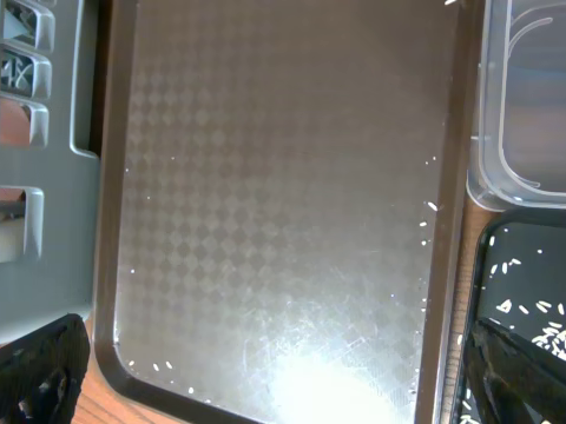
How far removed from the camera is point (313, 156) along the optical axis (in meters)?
0.285

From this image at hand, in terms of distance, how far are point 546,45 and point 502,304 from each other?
15.7cm

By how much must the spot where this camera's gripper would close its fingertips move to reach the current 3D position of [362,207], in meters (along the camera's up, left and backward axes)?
(0.037, -0.059, -0.177)

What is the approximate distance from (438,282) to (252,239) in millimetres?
138

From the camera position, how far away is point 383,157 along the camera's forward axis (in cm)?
26.6

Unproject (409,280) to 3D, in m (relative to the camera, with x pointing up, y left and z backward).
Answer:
(-0.046, -0.085, -0.260)

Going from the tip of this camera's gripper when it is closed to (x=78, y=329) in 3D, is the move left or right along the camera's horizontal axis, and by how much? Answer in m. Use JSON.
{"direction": "left", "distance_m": 0.046}

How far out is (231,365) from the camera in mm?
314

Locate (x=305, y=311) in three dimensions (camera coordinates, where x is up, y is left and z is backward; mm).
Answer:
(-75, -17, -289)

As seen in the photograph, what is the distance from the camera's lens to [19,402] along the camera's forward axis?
0.071 metres

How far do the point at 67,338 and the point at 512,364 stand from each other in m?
0.096

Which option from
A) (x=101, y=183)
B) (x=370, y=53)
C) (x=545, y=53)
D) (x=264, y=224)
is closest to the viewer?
(x=545, y=53)

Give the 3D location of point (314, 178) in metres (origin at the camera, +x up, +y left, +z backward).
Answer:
(0.025, -0.023, -0.285)

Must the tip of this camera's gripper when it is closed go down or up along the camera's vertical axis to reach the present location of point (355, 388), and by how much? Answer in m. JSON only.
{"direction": "down", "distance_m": 0.092}

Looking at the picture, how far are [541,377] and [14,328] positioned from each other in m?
0.362

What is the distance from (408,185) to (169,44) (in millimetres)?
237

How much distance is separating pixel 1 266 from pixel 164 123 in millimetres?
174

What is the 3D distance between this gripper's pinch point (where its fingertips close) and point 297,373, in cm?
21.7

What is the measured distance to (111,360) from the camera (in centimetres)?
35.9

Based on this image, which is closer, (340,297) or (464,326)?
(464,326)

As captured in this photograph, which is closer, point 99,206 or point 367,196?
point 367,196

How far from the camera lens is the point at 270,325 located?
30.0 cm

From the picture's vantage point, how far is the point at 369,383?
0.271 meters

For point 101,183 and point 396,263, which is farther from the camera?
point 101,183

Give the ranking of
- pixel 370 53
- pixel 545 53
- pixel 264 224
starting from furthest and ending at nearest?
pixel 264 224 > pixel 370 53 > pixel 545 53

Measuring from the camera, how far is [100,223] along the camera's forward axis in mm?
354

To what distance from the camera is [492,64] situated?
0.780 ft
